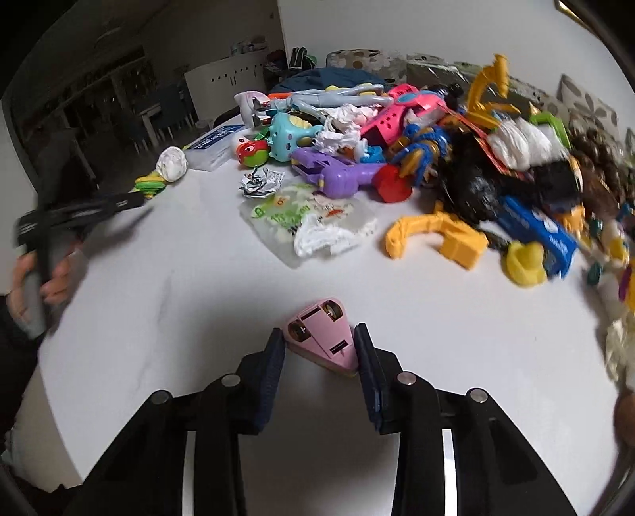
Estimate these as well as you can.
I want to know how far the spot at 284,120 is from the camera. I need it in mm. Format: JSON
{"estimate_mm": 213}
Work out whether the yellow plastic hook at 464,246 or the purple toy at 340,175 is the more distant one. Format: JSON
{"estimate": "purple toy"}
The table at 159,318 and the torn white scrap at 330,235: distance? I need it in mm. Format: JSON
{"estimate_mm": 136}
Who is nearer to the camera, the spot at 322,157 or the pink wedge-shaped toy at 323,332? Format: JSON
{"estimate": "pink wedge-shaped toy at 323,332"}
